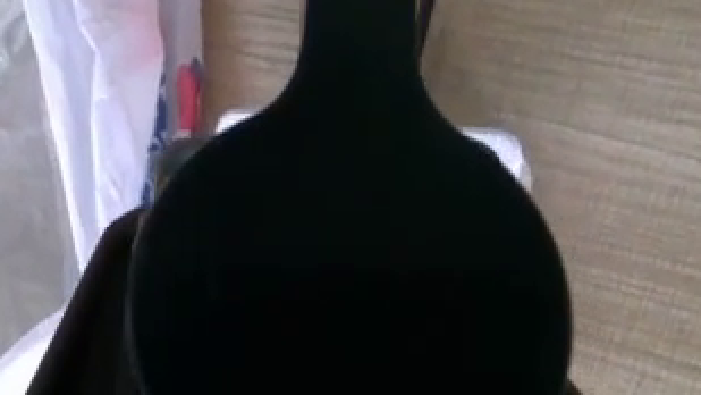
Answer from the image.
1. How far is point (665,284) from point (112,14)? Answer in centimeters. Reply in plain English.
distance from point (665,284) to point (112,14) is roughly 21.7 cm
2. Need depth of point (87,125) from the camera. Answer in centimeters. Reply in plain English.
Seen from the camera, point (87,125) lies at a depth of 26.6 cm.
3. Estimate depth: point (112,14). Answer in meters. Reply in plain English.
Point (112,14) appears at a camera distance of 0.267 m.
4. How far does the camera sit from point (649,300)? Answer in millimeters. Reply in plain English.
From where the picture was taken, point (649,300) is about 271 mm away.
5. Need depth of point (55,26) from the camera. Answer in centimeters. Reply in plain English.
In this image, the depth of point (55,26) is roughly 26.4 cm.
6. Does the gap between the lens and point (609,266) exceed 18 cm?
Yep
